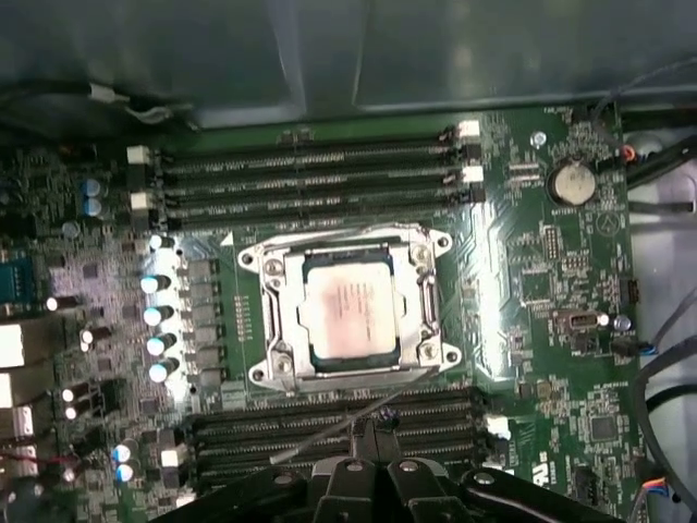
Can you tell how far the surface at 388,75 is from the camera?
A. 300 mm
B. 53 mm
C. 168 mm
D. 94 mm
C
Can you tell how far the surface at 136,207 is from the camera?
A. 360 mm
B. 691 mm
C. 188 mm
C
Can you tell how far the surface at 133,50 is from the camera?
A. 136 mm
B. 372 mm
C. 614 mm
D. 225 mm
A
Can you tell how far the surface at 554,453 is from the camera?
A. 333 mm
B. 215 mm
B
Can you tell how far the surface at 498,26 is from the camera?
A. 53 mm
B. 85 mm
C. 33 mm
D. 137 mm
D
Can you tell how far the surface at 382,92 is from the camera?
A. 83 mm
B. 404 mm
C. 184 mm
C
